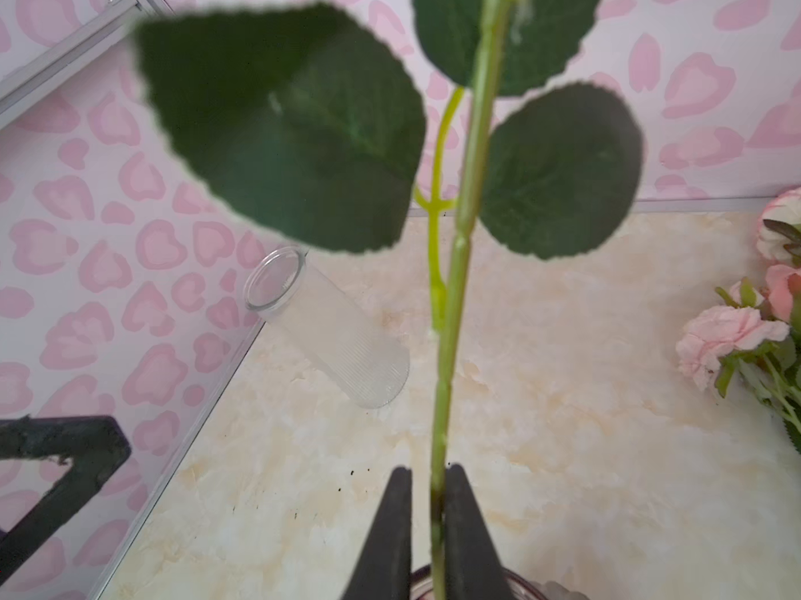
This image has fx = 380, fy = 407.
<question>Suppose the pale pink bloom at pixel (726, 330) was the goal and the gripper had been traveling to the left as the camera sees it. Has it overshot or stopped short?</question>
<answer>overshot</answer>
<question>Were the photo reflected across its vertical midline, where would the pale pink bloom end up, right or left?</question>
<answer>left</answer>
